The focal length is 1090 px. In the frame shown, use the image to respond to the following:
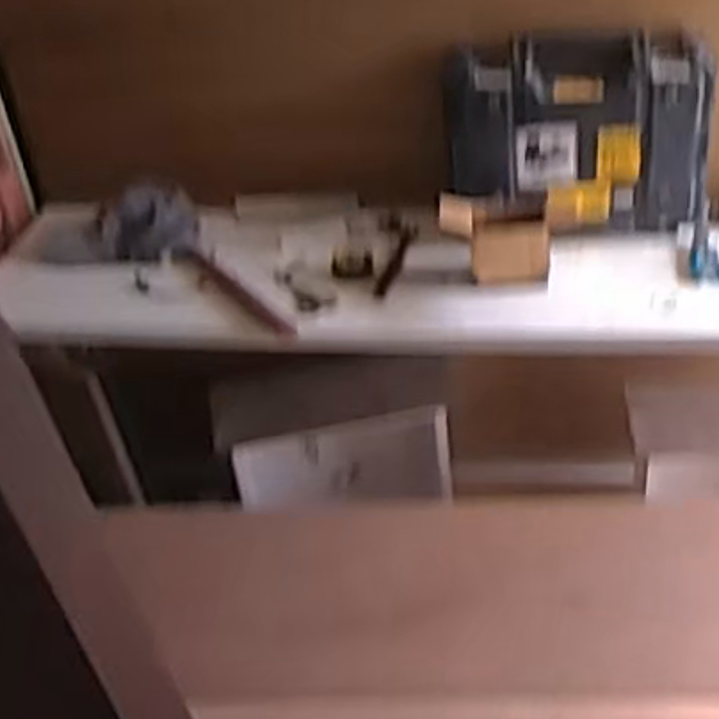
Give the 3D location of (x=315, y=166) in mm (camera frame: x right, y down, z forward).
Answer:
(-79, -359, 2052)

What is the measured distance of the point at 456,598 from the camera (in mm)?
2131

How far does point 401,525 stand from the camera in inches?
85.34

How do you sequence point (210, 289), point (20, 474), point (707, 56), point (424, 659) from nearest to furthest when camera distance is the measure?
point (20, 474) → point (707, 56) → point (210, 289) → point (424, 659)

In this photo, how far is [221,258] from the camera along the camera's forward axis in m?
1.927

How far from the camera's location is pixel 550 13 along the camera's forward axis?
5.934 feet

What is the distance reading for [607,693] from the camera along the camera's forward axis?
1.977m

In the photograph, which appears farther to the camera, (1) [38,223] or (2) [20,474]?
(1) [38,223]

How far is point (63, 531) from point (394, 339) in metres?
1.434

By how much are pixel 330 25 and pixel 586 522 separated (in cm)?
101.4

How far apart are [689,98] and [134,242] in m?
0.974

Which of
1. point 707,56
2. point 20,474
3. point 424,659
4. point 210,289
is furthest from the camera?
point 424,659

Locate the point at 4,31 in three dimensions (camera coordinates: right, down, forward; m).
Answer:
(-0.620, -0.576, 1.992)

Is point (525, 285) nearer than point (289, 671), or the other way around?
point (525, 285)

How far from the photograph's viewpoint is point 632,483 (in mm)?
1970

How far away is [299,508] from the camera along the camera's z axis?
2245 millimetres

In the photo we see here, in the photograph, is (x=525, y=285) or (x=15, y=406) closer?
(x=15, y=406)

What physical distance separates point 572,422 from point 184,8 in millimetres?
1022

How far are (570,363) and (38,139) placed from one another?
105.3 cm

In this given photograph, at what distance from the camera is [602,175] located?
1.771m

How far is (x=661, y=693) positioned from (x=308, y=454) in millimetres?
823

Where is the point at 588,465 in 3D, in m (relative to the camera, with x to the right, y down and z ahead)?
(0.429, 0.199, 2.009)

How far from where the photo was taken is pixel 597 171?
1.766 metres
